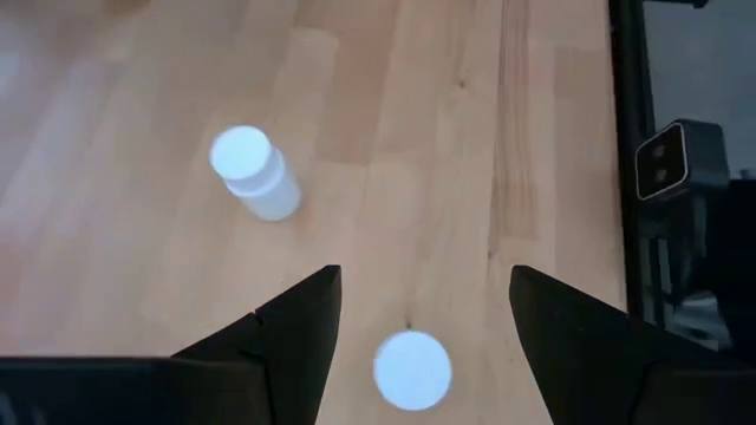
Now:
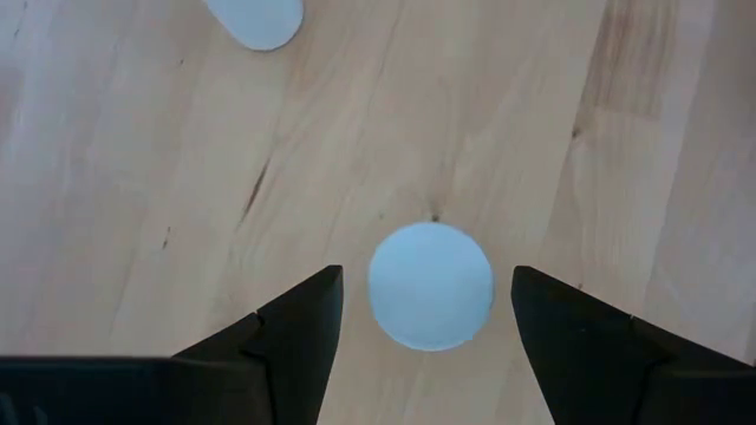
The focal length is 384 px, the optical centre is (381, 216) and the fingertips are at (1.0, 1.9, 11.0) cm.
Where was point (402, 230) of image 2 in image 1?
[392, 339]
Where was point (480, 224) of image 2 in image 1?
[438, 327]
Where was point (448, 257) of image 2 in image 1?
[422, 355]
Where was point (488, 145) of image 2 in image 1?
[435, 270]
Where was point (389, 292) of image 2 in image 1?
[392, 379]
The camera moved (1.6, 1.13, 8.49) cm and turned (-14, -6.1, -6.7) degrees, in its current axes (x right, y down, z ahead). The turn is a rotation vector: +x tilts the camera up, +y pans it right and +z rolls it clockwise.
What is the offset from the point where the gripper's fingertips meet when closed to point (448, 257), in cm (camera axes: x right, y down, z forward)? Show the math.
Match in image 1: (422, 355)
Lens distortion: small
With the camera's turn undone = (422, 355) rotated by (14, 6.1, 6.7) degrees = (450, 263)
Shift in y = 263 - 257 = 6 px, too small to triangulate
Estimated depth: about 10.4 cm
Right of the camera = (x - centre x) * depth / focal length = (448 - 381) * 10.4 / 384 = 1.8 cm
Down from the camera = (y - centre y) * depth / focal length = (257 - 216) * 10.4 / 384 = 1.1 cm
Offset = (right, down, depth) - fingertips = (1.8, 1.1, 10.4) - (1.0, 1.9, 11.0) = (0.8, -0.8, -0.6) cm
Between the fingers? yes
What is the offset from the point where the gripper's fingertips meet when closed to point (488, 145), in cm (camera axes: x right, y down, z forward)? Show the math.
Match in image 1: (435, 270)
Lens distortion: small
With the camera's turn undone = (435, 270) rotated by (14, 6.1, 6.7) degrees = (476, 184)
Shift in y = 184 - 145 = 39 px
Pixels from centre = 184 - 216 = -32 px
Depth = (focal length * move down - pixels from centre * move ahead) / shift = (384 * 1.13 - (-32) * 8.49) / 39 = (433.92 - (-271.68)) / 39 = 705.6 / 39 = 18.1 cm
Right of the camera = (x - centre x) * depth / focal length = (488 - 381) * 18.1 / 384 = 5.0 cm
Down from the camera = (y - centre y) * depth / focal length = (145 - 216) * 18.1 / 384 = -3.3 cm
Offset = (right, down, depth) - fingertips = (5.0, -3.3, 18.1) - (1.0, 1.9, 11.0) = (4.0, -5.2, 7.1) cm
Between the fingers? no
